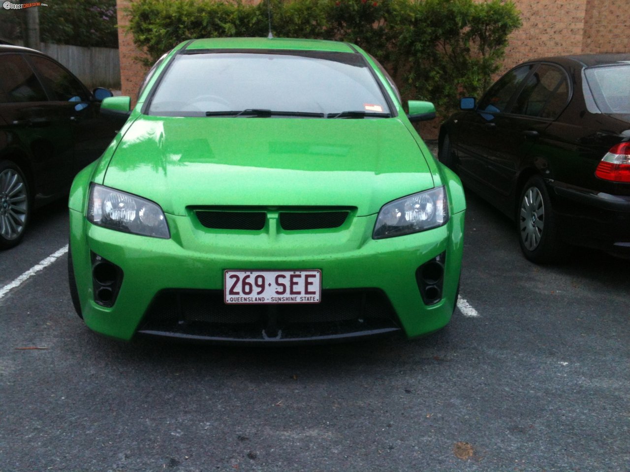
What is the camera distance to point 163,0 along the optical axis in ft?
33.4

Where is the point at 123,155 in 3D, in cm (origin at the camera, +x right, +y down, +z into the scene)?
(-92, -39, 335)

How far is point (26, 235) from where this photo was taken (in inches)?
224

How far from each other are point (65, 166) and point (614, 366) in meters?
4.68

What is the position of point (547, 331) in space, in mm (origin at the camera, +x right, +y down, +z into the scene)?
(1284, 528, 3865)

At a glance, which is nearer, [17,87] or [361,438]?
[361,438]

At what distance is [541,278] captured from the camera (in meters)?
4.83

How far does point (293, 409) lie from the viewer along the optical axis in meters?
2.90

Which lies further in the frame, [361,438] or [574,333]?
[574,333]

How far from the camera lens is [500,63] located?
403 inches

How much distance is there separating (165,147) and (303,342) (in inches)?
46.8

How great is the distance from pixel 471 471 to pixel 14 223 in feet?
13.4

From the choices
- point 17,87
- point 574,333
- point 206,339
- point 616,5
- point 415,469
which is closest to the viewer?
point 415,469

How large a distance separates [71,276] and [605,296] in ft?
10.7

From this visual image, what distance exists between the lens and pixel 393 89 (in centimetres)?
446

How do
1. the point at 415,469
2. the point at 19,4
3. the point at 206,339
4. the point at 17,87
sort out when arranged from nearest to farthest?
the point at 415,469
the point at 206,339
the point at 17,87
the point at 19,4

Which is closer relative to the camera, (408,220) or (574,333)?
(408,220)

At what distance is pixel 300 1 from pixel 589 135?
656 cm

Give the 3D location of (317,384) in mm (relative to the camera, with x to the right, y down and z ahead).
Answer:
(10, 667, 3139)

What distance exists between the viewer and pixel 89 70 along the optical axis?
101ft

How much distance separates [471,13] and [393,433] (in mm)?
8007

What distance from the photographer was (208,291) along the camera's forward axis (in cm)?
289

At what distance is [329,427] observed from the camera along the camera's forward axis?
2773 mm
